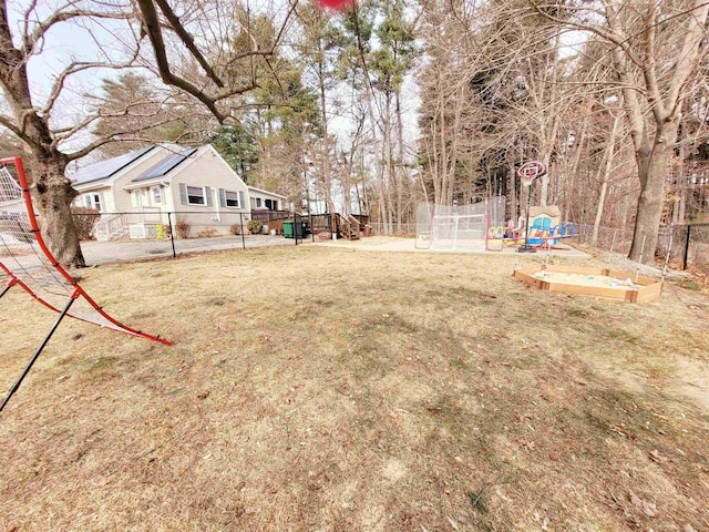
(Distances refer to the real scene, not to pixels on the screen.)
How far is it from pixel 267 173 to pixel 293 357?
22043 millimetres

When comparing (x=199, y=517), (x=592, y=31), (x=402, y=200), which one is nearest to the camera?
(x=199, y=517)

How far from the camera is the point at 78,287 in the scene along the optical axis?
2.07 m

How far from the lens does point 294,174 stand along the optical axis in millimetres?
22203

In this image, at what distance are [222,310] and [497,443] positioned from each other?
135 inches

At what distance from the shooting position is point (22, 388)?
7.11 ft

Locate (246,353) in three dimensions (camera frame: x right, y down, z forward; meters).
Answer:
(-1.02, 0.82, 2.67)

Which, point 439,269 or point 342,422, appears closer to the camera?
point 342,422

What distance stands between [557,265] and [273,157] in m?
18.5

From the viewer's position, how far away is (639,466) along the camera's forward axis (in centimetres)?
144

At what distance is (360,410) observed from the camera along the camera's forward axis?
1879mm

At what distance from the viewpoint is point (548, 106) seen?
16.2 ft

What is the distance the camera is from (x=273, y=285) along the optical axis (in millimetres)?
5160

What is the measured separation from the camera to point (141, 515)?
4.03 ft

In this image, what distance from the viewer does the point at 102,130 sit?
511 inches

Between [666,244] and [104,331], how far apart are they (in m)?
12.6

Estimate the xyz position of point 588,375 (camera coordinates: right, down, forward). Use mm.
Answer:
(1871, 871, 2254)

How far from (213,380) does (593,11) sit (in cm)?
735

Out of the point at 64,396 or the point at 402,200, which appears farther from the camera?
the point at 402,200

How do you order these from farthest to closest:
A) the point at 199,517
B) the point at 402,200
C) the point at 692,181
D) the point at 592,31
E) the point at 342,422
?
the point at 402,200 > the point at 692,181 > the point at 592,31 > the point at 342,422 > the point at 199,517

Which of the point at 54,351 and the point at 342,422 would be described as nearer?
the point at 342,422

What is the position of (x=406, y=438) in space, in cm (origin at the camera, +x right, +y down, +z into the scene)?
(30, 101, 165)

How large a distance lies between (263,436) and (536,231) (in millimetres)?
11945
